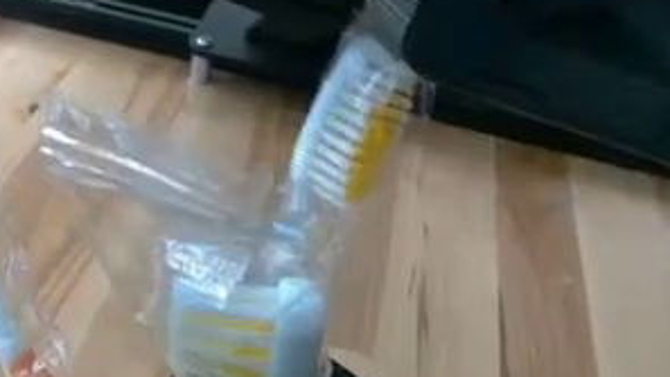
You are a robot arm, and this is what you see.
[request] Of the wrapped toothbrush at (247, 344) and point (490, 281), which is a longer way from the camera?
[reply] Point (490, 281)
